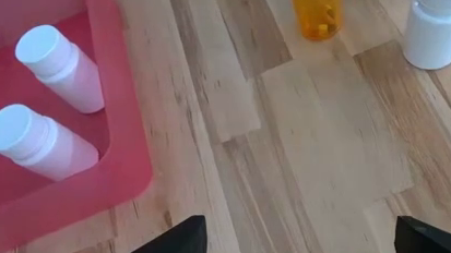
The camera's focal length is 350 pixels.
<question>Measuring distance in pixels from the image's bottom edge, which of the pill bottle at [27, 136] or the white bottle at [54, 58] is closer?
[a] the pill bottle
[b] the white bottle</question>
<answer>[a] the pill bottle</answer>
<question>If you kept only the pixel columns with index below width / 2, would the white bottle at [54, 58] still be visible?
[a] no
[b] yes</question>
<answer>[b] yes</answer>
<question>If the image is revealed gradually from the bottom up, which of the pill bottle at [27, 136] or the white bottle at [54, 58] appears last?
[a] the pill bottle
[b] the white bottle</question>
<answer>[b] the white bottle</answer>
